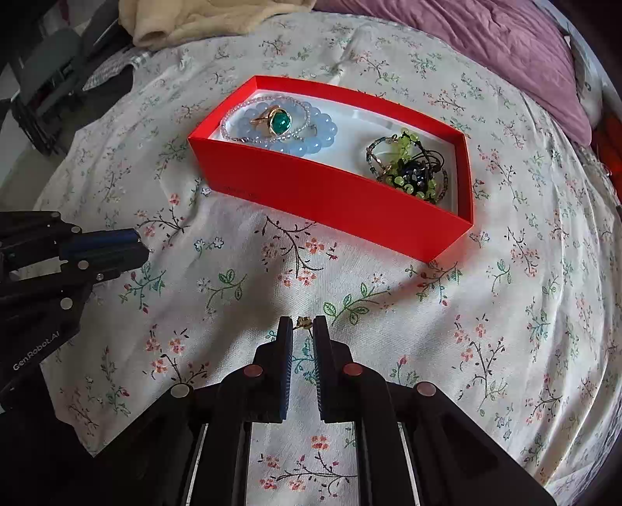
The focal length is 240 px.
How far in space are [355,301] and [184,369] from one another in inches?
4.80

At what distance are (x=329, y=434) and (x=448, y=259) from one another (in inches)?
5.70

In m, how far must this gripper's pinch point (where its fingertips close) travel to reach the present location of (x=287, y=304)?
0.022

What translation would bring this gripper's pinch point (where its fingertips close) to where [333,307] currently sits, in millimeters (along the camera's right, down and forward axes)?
(17, -8, 20)

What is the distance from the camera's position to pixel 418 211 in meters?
0.117

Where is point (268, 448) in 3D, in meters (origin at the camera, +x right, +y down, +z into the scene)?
(-0.022, 0.114, 0.113)

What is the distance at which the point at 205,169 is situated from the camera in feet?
0.511

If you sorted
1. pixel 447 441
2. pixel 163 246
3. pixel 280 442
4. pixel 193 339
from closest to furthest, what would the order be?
pixel 447 441 → pixel 280 442 → pixel 193 339 → pixel 163 246

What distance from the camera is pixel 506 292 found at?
14.2 centimetres

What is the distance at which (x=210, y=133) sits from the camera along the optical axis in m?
0.143

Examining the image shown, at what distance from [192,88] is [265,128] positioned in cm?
22.4

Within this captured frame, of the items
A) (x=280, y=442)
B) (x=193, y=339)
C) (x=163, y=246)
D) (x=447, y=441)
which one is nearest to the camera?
(x=447, y=441)

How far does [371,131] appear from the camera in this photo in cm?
15.8

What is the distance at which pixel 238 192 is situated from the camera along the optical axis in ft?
0.557

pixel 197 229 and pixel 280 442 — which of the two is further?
pixel 197 229

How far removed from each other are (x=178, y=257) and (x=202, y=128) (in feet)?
0.309

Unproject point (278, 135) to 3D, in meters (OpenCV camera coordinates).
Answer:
(-0.017, -0.087, 0.146)

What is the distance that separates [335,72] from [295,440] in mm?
378

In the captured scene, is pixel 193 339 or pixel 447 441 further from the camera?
pixel 193 339

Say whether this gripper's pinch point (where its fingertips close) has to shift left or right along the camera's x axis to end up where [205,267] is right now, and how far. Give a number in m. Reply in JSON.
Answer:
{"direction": "left", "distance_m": 0.071}

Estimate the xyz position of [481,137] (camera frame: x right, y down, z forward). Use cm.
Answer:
(21.4, -15.2, 20.0)

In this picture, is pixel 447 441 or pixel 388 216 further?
pixel 388 216

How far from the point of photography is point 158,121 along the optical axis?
0.725 feet

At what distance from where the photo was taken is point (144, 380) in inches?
4.87

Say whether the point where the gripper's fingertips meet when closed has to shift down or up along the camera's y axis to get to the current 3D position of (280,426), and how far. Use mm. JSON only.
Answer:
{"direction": "down", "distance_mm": 63}

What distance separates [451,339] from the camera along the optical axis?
134 millimetres

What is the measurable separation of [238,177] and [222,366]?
0.124 metres
